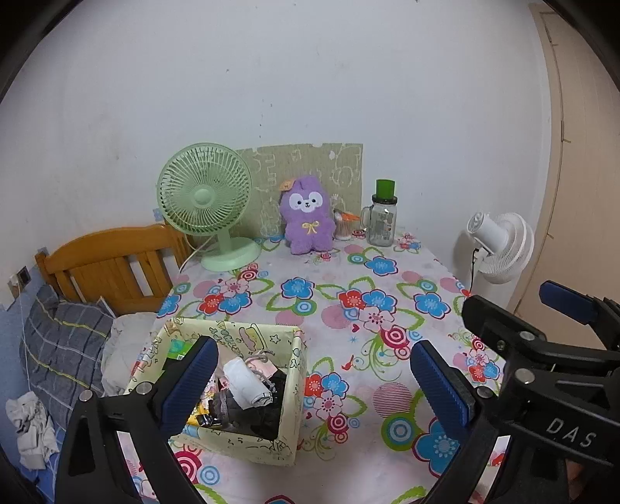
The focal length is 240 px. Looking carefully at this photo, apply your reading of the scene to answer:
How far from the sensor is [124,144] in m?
0.510

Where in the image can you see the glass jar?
(382, 223)

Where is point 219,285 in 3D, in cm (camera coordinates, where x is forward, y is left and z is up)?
(54.9, 22.6, -3.5)

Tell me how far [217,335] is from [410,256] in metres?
0.536

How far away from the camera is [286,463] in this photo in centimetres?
20.1

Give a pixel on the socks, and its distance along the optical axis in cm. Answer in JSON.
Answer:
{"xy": [248, 383], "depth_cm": 22.3}

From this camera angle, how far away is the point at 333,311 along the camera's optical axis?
45.7 cm

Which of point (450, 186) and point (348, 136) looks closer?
point (348, 136)

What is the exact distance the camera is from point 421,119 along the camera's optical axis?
61.1 centimetres

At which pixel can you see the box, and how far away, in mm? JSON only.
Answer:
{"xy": [248, 445], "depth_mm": 165}

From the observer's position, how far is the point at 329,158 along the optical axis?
66.6 centimetres

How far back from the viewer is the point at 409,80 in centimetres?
53.3

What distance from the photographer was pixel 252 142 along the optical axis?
607mm

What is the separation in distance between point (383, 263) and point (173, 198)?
0.530m

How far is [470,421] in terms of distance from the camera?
55mm

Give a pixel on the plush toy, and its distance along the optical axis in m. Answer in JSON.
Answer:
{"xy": [307, 215], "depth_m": 0.629}

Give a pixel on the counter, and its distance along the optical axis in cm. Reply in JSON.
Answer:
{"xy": [348, 310], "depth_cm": 45.8}

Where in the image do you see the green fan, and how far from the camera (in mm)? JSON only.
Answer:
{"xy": [205, 202], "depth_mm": 454}

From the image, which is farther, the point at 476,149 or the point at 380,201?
the point at 476,149

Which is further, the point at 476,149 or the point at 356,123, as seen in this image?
the point at 476,149

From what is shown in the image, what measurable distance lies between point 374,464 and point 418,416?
9.2cm

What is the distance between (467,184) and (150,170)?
1140 millimetres

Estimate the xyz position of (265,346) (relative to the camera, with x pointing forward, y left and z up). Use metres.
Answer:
(0.305, 0.063, -0.101)
